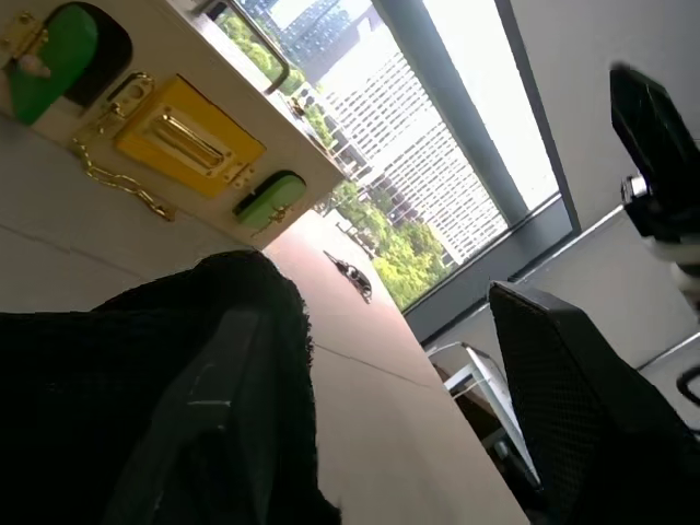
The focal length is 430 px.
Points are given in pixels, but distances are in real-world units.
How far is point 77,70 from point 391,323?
0.583 metres

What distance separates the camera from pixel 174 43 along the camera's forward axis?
27.6 cm

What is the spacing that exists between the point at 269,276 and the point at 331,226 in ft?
2.519

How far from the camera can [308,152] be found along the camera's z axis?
1.348 ft

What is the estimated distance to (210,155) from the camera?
1.159 feet

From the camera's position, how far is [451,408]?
27.02 inches

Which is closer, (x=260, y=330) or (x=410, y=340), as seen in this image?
(x=260, y=330)

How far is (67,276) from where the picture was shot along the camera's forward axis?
0.733 feet

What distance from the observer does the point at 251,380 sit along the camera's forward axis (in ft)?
0.233

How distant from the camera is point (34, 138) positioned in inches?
10.53

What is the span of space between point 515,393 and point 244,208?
36.5cm

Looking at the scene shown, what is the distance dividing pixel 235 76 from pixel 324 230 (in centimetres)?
49.0

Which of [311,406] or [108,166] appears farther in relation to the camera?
[108,166]

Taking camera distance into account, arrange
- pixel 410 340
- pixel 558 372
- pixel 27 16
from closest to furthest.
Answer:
pixel 558 372 → pixel 27 16 → pixel 410 340

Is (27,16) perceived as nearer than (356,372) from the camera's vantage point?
Yes

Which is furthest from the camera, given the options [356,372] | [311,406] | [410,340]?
[410,340]

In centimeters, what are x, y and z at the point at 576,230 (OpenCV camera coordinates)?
(74.1, -15.1, 138.3)

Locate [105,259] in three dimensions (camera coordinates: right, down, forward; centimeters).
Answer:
(-14.2, -1.0, 25.5)

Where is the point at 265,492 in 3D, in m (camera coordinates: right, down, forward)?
(-0.014, 0.038, 0.076)

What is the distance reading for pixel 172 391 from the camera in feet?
0.221

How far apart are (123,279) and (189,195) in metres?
0.131

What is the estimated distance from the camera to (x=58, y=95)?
10.05 inches

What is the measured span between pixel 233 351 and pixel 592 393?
0.184ft
